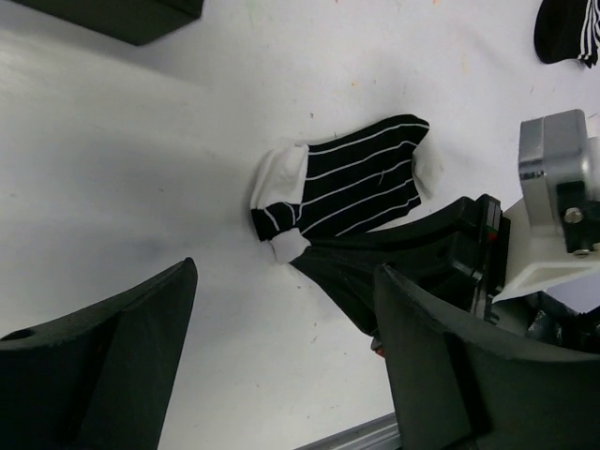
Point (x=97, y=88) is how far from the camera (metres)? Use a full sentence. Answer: Seen from the camera, point (x=97, y=88) lies at a depth of 0.174m.
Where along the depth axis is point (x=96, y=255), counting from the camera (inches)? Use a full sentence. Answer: Point (x=96, y=255) is at a depth of 7.6in.
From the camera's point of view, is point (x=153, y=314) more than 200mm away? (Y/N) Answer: N.
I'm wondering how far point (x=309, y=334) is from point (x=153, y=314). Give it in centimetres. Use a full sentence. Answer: The distance separating point (x=153, y=314) and point (x=309, y=334) is roughly 21.5cm.
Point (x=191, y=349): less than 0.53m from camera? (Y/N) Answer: Y.
